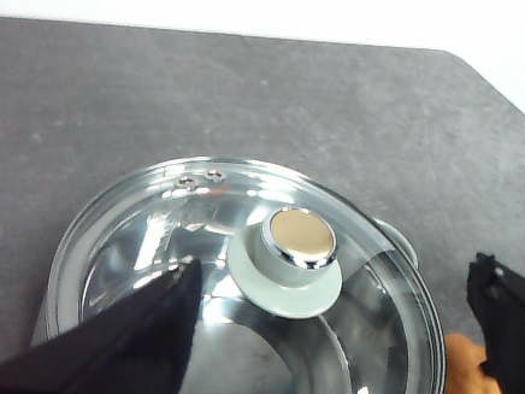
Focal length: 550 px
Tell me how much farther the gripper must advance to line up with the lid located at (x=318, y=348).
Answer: 24.3 cm.
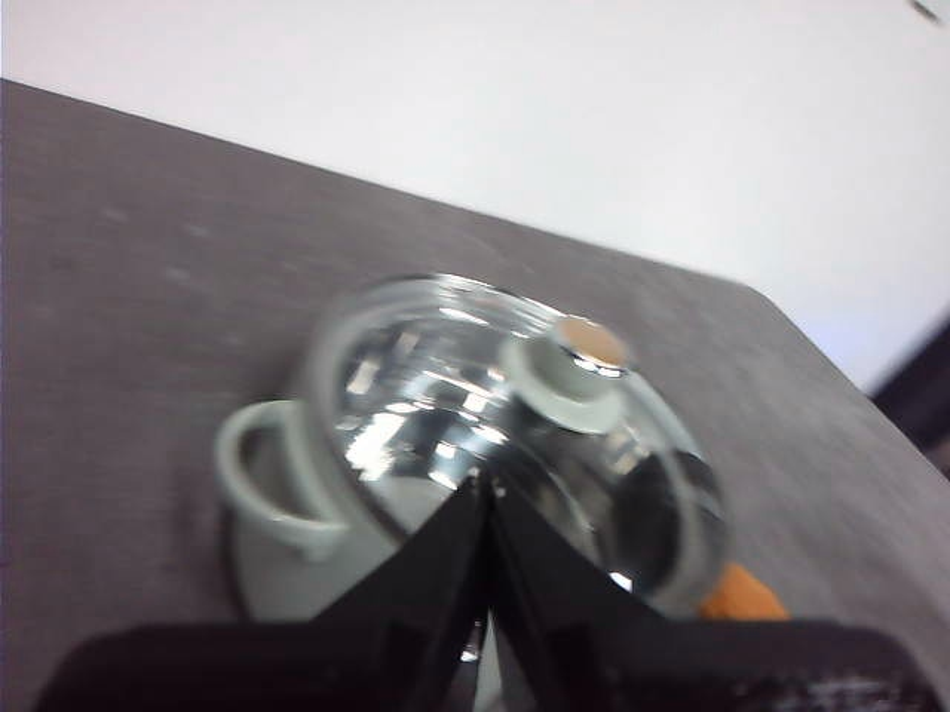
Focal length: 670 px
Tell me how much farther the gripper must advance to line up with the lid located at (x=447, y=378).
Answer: 27.7 cm.
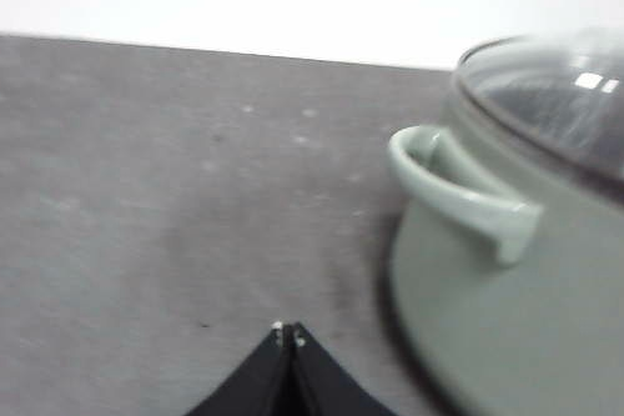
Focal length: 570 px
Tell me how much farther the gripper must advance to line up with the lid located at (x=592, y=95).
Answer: 22.5 cm.
